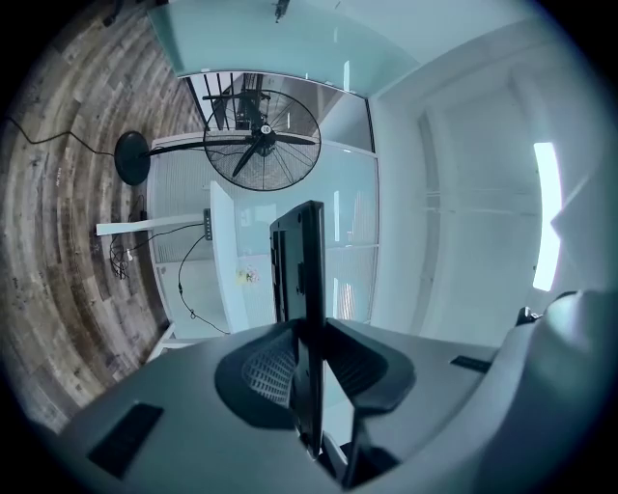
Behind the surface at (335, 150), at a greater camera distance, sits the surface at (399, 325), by 0.72 meters.
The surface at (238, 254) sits 1.17 meters from the camera.
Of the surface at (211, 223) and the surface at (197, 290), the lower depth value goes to the surface at (211, 223).
